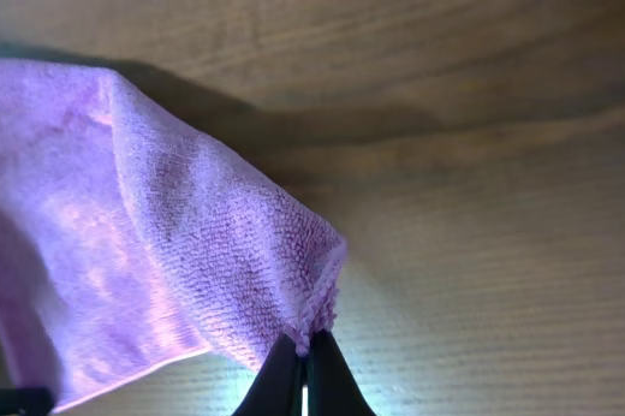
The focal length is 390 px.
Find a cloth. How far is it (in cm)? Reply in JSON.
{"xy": [124, 292], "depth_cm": 22.2}
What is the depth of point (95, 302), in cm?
22.8
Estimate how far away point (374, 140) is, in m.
0.198
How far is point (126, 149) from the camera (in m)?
0.196
